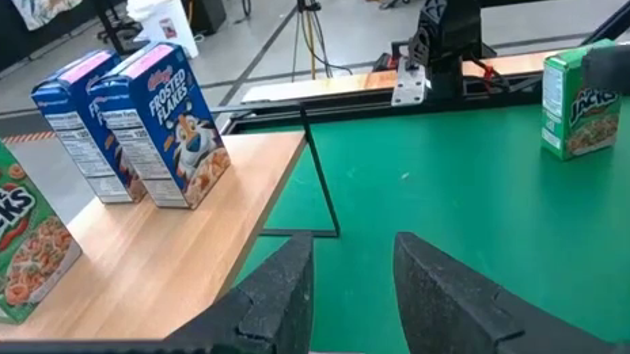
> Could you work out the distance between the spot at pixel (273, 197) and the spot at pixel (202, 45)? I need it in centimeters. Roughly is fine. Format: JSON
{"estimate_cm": 400}
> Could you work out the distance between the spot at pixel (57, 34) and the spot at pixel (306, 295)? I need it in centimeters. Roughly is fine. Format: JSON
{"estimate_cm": 601}
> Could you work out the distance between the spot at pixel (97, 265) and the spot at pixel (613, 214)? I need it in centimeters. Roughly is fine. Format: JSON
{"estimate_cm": 50}
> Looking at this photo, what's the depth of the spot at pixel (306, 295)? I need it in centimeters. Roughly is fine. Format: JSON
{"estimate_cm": 8}
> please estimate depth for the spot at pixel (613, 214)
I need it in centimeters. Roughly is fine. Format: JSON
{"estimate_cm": 46}
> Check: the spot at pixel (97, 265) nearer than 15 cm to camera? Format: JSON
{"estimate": false}
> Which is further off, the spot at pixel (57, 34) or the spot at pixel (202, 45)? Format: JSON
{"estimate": "spot at pixel (57, 34)"}
